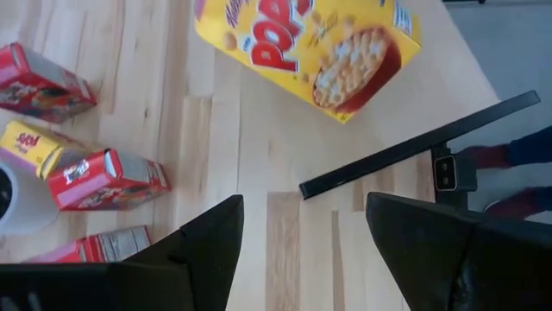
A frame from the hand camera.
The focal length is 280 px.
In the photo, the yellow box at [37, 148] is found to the left of the gripper.
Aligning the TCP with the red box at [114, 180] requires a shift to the left.
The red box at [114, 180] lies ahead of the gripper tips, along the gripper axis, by 17 centimeters.
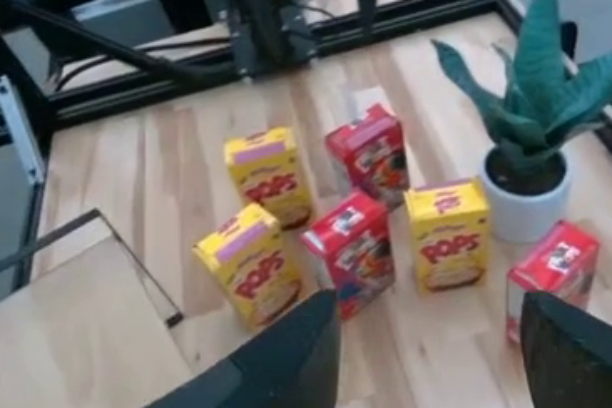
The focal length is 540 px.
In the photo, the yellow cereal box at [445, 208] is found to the right of the gripper.
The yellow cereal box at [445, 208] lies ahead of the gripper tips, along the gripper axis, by 36 centimeters.
